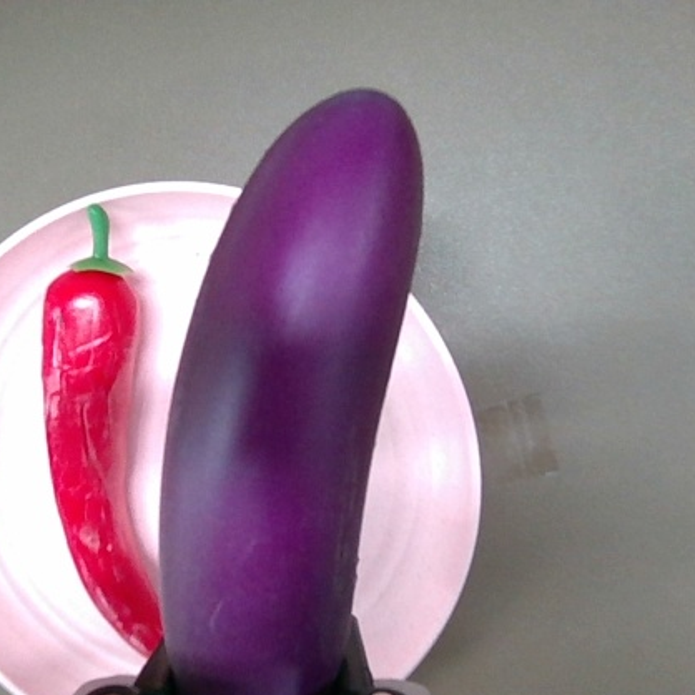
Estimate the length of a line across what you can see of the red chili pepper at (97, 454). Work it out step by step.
Real size ≈ 12.4 cm
Opposite edges: (84, 260), (109, 622)
Apparent size = √((109 − 84)² + (622 − 260)²) = 363 px
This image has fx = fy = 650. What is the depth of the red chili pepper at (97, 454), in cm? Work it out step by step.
Depth = focal length × real size ÷ apparent size = 650 × 12.4 ÷ 363 = 22.2 cm
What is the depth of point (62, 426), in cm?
21.5
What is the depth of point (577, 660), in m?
0.234
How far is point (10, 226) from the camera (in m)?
0.238
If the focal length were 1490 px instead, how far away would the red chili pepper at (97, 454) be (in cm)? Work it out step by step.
Depth = focal length × real size ÷ apparent size = 1490 × 12.4 ÷ 363 = 50.9 cm
